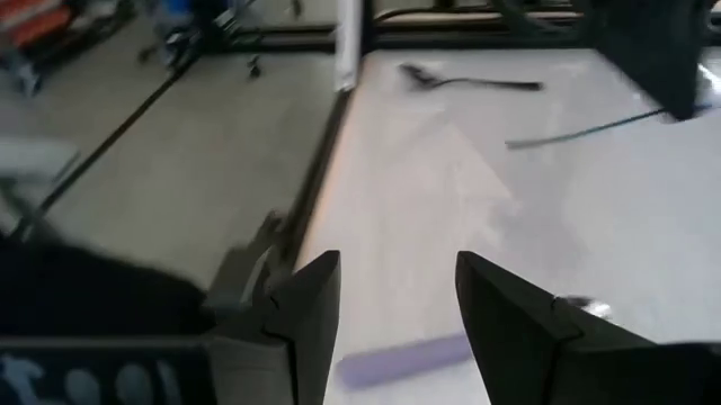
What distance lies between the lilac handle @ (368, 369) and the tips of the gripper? 130 millimetres
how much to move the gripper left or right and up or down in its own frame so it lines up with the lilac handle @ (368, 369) 9 millimetres to the left, 109 millimetres down
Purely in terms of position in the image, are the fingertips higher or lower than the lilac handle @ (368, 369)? higher
